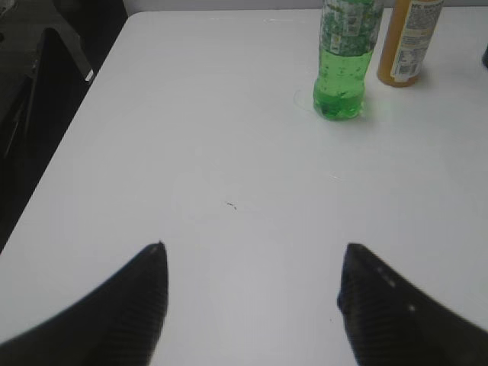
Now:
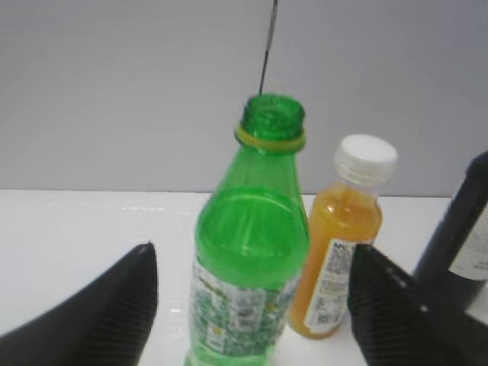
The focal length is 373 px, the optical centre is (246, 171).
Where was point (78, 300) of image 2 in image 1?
on the gripper
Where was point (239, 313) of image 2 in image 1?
[349, 22]
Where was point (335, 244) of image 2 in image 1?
[413, 4]
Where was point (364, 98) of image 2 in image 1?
out of view
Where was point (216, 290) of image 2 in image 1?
[337, 8]
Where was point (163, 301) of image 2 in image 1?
[296, 69]
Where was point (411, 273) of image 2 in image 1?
[483, 54]
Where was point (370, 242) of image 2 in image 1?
[437, 4]
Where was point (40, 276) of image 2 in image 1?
[220, 57]
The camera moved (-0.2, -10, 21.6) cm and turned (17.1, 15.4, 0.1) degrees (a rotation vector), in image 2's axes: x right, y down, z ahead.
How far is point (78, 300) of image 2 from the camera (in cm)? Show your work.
In image 1: it moves with the camera, so can't triangulate
Depth ≈ 8.3 cm
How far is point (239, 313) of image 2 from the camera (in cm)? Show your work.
In image 1: (349, 22)
Lens distortion: small
With the camera's turn undone = (349, 22) rotated by (-17.1, -15.4, -0.1) degrees = (242, 144)
Shift in y = 144 - 313 = -169 px
Pixels from centre = 144 - 171 = -27 px
Depth = (focal length * move down - pixels from centre * move ahead) / shift = (373 * (-10) - (-27) * 21.6) / (-169) = (-3730 - (-583.2)) / (-169) = -3146.8 / (-169) = 18.6 cm
